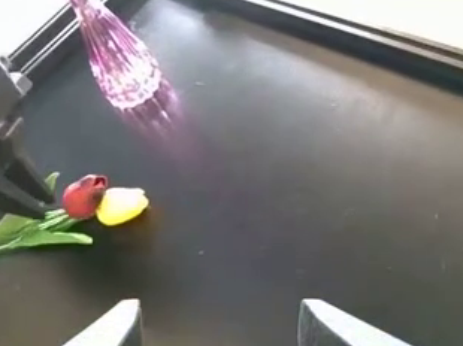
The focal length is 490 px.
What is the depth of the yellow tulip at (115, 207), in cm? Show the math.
True size ≈ 4.7 cm
Opposite edges: (97, 207), (147, 207)
Size in the image = 147 - 97 = 50 px
Distance = focal length × true size / size in the image = 490 × 4.7 / 50 = 46.1 cm
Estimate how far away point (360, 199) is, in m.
0.39
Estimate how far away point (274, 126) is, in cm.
46.4
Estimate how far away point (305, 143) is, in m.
0.44
